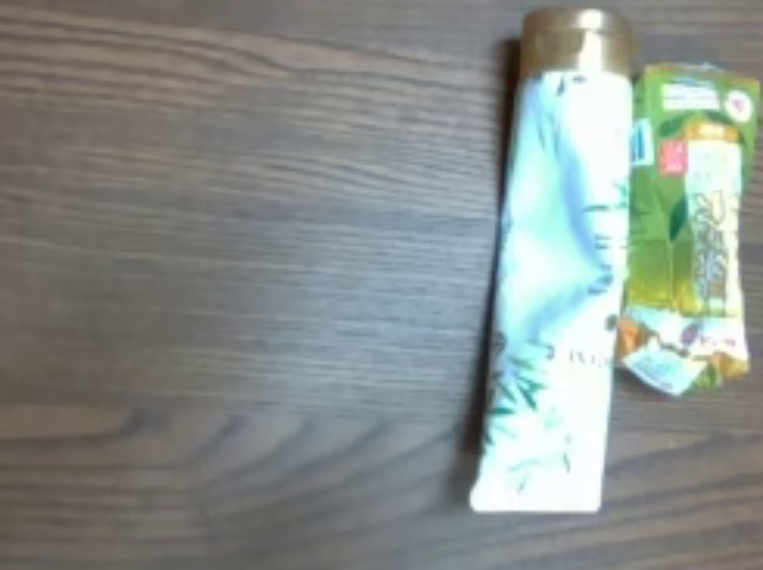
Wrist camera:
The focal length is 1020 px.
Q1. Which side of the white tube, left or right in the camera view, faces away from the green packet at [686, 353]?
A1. left

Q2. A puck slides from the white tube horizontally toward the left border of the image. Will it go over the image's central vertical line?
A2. yes

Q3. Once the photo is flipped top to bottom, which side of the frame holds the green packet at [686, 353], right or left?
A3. right

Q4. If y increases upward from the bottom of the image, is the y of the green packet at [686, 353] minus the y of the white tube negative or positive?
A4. negative

